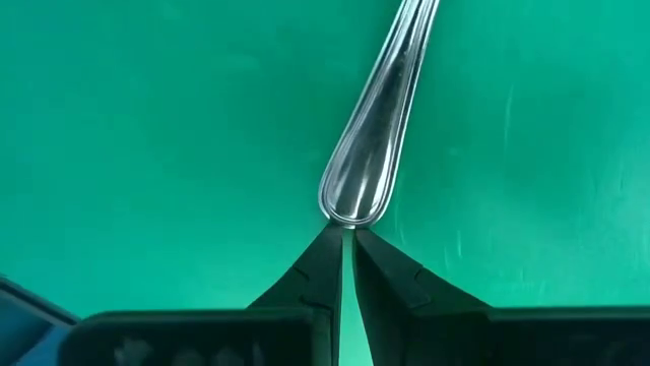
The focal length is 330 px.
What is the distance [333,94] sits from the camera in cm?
9.1

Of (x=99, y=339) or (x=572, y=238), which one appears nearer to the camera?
(x=99, y=339)

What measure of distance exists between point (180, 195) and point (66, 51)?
56 mm

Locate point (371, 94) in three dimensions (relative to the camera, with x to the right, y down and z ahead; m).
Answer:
(0.013, -0.024, 0.089)

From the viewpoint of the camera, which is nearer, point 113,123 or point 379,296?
point 379,296

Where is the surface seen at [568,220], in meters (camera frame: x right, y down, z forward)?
(0.074, 0.011, 0.099)

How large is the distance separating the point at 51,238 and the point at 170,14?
10.3cm

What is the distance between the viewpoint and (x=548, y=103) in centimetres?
8.5

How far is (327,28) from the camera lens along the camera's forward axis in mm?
84

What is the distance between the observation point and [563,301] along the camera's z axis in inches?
4.35

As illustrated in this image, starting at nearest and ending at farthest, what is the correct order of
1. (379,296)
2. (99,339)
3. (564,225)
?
(99,339)
(379,296)
(564,225)

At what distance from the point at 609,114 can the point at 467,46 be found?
0.041 metres

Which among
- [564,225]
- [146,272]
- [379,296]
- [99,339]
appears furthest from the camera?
[146,272]

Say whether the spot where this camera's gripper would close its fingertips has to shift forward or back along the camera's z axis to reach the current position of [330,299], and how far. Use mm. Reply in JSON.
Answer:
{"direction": "back", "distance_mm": 47}

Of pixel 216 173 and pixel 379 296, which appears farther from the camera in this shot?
pixel 216 173

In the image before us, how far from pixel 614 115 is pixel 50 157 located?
6.92 inches

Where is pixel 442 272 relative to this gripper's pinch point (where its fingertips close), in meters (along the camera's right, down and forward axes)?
(0.030, 0.012, 0.003)

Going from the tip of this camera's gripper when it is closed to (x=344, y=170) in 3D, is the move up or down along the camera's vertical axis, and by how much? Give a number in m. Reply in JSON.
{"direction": "up", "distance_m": 0.022}

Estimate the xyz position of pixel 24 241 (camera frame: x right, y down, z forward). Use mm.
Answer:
(-123, 24, 135)

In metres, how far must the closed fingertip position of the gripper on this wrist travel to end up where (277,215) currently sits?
0.027

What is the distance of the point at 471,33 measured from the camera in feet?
0.266

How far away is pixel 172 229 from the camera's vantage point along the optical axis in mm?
119

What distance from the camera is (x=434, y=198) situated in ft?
0.332

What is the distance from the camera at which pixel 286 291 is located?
0.065 metres

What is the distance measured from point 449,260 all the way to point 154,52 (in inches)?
4.44

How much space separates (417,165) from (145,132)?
8.6cm

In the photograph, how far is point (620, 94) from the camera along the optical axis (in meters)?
0.082
